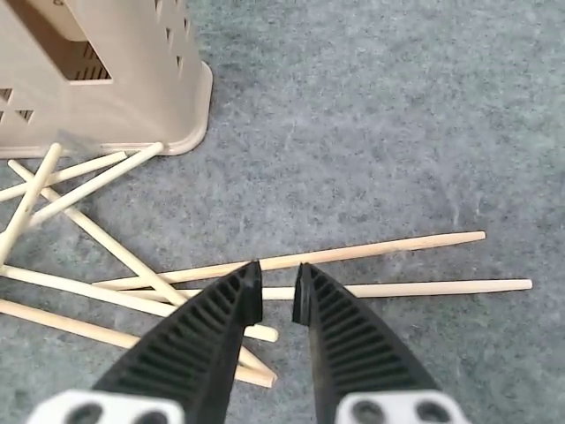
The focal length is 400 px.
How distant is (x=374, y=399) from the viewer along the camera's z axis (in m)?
0.08

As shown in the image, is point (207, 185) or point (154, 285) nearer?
point (154, 285)

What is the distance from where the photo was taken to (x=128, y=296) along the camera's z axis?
0.593ft

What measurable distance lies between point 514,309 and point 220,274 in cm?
13.3

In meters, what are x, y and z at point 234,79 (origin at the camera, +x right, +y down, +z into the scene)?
(-0.035, -0.082, 0.246)

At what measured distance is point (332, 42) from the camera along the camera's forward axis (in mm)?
255

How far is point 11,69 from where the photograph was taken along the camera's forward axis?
17.2 centimetres

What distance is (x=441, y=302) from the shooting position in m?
0.18

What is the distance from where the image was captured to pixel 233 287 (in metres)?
0.12

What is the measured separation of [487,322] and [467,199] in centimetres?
6.0

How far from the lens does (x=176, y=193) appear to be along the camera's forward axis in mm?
213

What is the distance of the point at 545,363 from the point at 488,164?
0.317 feet

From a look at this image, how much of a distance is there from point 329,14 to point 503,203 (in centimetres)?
16.6

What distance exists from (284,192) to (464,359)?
113 millimetres

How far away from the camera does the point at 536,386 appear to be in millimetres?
161

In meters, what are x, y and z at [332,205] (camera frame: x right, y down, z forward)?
(0.021, -0.004, 0.204)

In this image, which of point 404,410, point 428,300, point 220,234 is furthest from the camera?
point 220,234

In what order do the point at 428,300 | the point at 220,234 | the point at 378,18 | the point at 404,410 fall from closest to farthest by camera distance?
the point at 404,410
the point at 428,300
the point at 220,234
the point at 378,18

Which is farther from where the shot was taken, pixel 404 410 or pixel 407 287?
pixel 407 287

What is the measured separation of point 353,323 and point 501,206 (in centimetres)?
13.2

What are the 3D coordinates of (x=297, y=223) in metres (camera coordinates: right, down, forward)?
(0.003, 0.005, 0.201)

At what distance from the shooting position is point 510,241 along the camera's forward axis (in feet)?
0.62

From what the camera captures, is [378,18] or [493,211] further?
[378,18]
